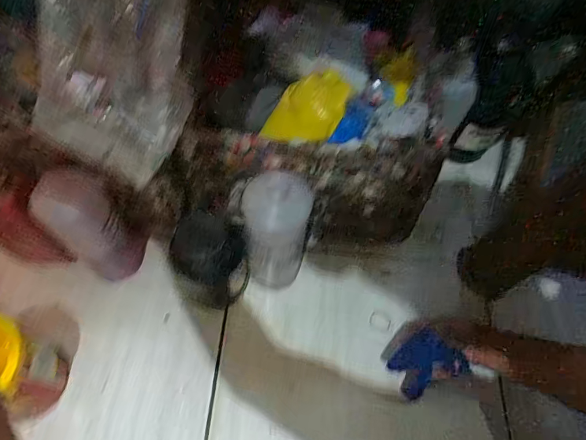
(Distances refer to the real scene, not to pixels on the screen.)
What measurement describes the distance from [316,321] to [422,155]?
0.958 ft

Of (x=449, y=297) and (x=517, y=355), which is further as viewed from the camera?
(x=449, y=297)

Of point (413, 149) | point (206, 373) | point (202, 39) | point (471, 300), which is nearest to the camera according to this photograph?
point (413, 149)

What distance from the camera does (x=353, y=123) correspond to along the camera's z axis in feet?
1.677

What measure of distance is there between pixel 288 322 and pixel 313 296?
0.054 metres

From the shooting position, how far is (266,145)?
1.612 ft

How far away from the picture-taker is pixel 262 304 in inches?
24.06

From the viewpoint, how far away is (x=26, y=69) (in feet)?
1.332

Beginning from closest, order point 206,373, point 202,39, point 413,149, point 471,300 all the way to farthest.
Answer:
point 413,149
point 202,39
point 206,373
point 471,300

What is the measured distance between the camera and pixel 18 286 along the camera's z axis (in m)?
0.598

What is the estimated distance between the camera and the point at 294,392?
57.3 centimetres

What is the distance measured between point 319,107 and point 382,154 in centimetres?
9.5

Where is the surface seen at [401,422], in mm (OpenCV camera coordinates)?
(144, 270, 553)

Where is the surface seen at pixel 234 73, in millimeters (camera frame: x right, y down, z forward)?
(-81, -204, 560)

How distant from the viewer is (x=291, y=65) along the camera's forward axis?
1.785 ft

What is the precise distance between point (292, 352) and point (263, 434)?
112 mm

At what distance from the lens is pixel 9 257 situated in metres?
0.588

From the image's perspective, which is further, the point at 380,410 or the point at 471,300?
the point at 471,300

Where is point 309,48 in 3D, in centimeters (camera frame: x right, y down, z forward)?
(2.2, -23.4, 55.8)

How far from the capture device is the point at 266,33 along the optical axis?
49.9 centimetres

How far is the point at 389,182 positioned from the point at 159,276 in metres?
0.382

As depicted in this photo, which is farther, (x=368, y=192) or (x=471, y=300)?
(x=471, y=300)

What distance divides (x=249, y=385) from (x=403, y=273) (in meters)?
0.299
